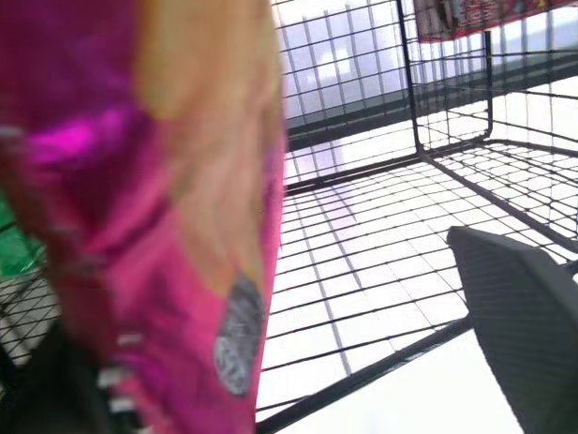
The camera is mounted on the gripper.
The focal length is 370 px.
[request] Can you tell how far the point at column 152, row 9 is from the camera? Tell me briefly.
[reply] 7.1 centimeters or so.
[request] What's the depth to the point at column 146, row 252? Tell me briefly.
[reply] 7.3 centimeters or so.
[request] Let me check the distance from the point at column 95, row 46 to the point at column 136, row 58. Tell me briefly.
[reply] About 0.7 centimeters.
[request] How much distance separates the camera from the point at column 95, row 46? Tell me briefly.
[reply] 6.5 centimeters or so.
